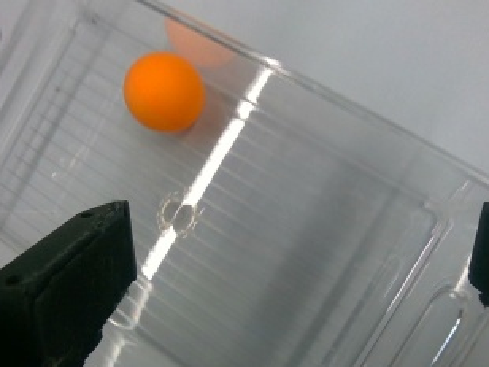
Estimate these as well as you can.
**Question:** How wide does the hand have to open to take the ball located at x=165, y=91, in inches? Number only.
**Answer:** 1.6

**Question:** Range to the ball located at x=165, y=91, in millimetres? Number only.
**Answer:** 166

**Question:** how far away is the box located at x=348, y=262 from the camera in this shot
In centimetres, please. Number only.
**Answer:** 18.7

